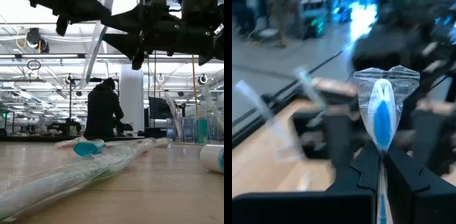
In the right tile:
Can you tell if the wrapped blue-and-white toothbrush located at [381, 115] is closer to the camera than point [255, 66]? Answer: Yep.
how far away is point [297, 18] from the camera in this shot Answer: Roughly 4.8 meters from the viewpoint.
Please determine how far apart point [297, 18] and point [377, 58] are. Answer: Approximately 5.2 meters.
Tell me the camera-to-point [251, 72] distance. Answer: It's about 3.1 meters away.
